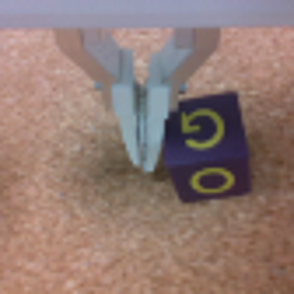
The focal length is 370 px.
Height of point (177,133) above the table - 3.9 centimeters.
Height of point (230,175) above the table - 2.3 centimeters.
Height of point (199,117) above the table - 3.9 centimeters.
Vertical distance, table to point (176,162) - 3.7 centimeters.
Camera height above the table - 16.1 centimeters.
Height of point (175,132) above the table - 3.9 centimeters.
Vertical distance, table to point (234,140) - 3.8 centimeters.
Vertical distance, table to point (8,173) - 0.0 centimeters.
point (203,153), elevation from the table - 3.8 centimeters.
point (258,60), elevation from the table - 0.0 centimeters.
